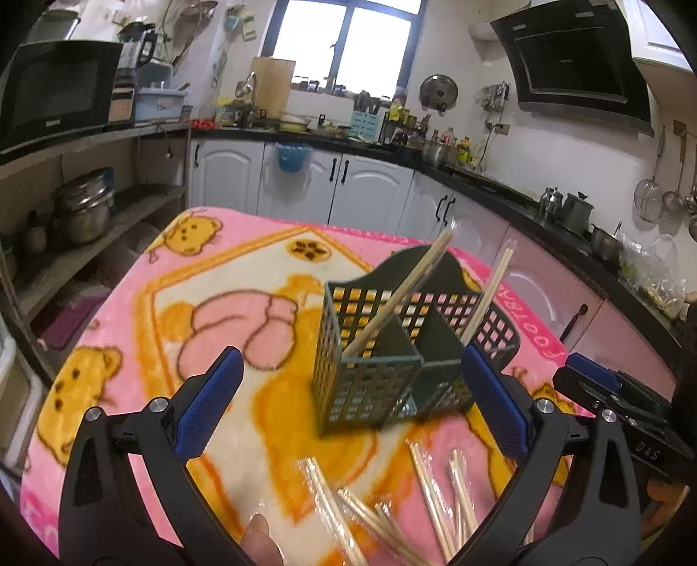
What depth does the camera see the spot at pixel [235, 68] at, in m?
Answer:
1.345 m.
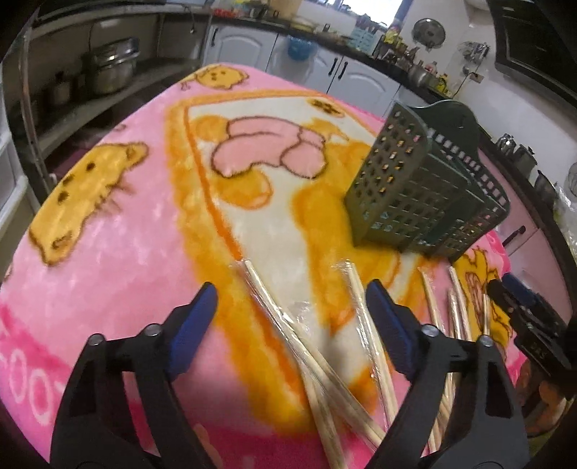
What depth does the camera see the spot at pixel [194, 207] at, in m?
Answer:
0.169 m.
